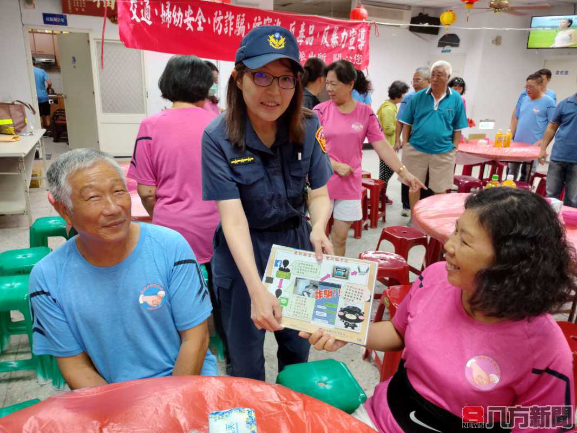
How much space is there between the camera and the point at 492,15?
9.60 m

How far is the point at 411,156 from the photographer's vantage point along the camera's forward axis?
432 cm

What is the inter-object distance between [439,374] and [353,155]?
2202mm

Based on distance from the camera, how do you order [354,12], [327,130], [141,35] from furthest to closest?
[354,12]
[141,35]
[327,130]

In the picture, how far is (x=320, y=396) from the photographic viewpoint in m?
1.22

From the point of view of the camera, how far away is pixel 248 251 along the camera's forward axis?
138 cm

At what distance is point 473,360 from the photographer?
3.48 feet

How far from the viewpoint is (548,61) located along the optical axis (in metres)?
9.94

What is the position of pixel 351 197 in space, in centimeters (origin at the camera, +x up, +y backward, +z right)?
(15, -310, 49)

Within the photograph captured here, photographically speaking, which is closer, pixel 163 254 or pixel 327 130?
pixel 163 254

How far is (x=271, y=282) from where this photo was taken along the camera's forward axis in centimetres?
129

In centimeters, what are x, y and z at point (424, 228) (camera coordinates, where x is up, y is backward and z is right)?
(-7, -234, 80)

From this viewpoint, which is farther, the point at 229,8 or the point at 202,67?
the point at 229,8

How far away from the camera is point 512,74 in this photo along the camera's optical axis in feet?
33.6

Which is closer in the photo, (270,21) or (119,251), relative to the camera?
(119,251)

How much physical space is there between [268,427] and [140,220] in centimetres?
184

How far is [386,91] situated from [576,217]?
365 inches

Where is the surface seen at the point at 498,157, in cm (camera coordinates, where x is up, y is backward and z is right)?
(71, -483, 255)

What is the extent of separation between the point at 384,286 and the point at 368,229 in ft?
4.80

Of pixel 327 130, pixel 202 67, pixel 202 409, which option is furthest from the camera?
pixel 327 130

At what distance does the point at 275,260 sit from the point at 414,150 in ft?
11.2

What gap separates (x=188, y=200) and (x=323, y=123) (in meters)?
1.51

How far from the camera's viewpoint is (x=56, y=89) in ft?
39.4
